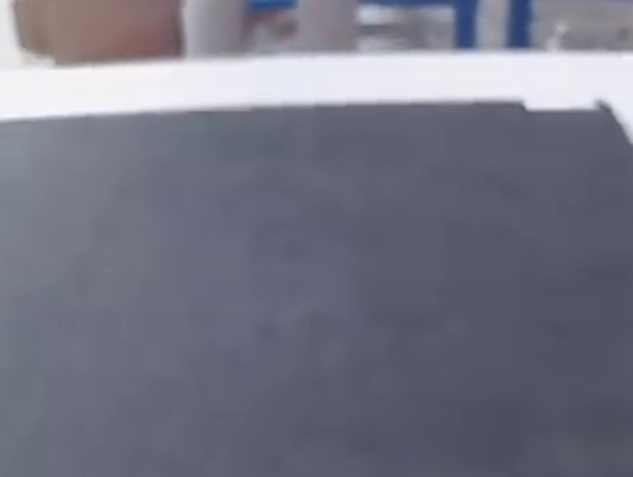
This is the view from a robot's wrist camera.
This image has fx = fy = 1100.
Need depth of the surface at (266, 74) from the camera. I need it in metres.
It's 1.047m away.
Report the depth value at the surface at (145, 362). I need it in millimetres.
That's 628mm.
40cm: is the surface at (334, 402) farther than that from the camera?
yes
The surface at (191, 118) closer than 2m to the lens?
yes
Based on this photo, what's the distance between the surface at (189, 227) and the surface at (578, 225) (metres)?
Estimated: 0.273m.
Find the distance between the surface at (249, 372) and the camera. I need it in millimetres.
The depth is 614mm.
